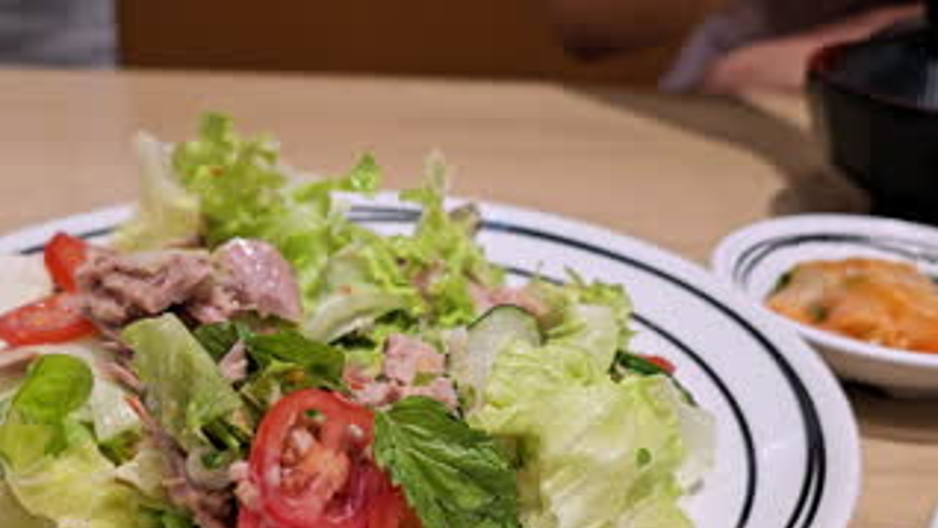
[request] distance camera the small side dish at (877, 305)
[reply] About 47.5 centimetres from the camera.
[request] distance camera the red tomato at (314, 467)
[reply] About 35.2 centimetres from the camera.
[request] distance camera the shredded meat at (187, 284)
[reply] About 39.7 centimetres from the camera.
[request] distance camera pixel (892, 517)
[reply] About 41.1 centimetres from the camera.
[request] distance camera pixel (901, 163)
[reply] About 54.2 centimetres from the camera.
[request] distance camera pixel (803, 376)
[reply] About 41.9 centimetres from the camera.
